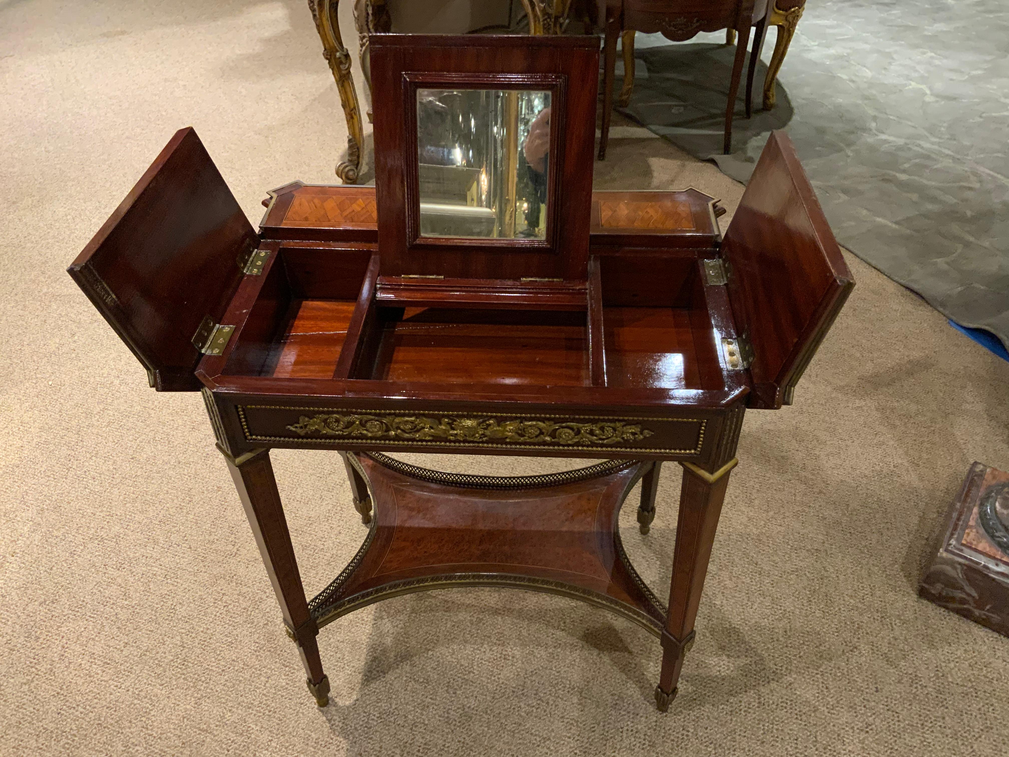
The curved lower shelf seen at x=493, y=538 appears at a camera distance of one hundred fifty-eight centimetres.
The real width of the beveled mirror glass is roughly eighteen centimetres.
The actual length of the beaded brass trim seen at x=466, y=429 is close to forty-eight centimetres.
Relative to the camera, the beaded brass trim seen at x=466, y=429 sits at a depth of one hundred sixteen centimetres.
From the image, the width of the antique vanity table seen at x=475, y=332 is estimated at eighty-one centimetres.
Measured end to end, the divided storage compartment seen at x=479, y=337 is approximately fifty-eight centimetres.
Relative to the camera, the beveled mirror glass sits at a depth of one hundred thirty-one centimetres.
